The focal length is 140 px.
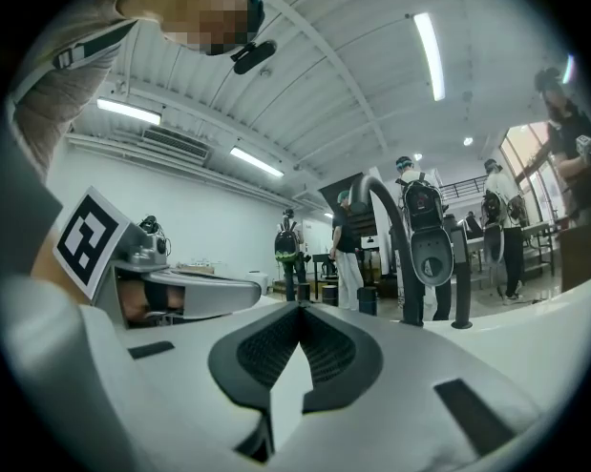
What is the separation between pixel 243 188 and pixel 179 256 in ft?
6.604

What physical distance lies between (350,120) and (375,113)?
414 mm

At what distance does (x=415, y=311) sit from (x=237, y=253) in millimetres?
3429

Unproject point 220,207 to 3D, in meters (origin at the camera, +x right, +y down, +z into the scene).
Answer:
(-1.740, -0.650, 3.070)

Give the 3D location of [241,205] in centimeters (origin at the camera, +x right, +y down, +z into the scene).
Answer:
(-137.0, -76.2, 345.0)

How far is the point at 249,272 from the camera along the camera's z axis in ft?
10.929

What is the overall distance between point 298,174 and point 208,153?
6.819 ft

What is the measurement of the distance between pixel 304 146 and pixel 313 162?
0.559m

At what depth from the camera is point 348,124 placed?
1.897 metres

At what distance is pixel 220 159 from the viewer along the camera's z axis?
8.710 feet

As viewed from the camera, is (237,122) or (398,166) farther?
(237,122)

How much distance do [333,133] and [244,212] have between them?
2.663m

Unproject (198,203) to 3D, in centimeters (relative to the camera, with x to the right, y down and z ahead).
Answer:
(-209.3, -68.2, 271.8)

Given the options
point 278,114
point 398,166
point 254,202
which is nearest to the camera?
point 398,166

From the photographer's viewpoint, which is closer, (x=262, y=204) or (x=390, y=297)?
(x=390, y=297)

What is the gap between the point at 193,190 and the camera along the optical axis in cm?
265.4

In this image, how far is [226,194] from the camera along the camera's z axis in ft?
10.516

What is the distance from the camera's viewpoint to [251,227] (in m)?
3.602

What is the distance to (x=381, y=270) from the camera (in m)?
2.426

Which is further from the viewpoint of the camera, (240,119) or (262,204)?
(262,204)

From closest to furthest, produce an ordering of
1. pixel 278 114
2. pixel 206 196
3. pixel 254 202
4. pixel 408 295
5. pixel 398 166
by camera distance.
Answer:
pixel 408 295
pixel 398 166
pixel 278 114
pixel 206 196
pixel 254 202

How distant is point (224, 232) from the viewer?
309.3 centimetres

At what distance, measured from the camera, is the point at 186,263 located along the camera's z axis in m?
2.442
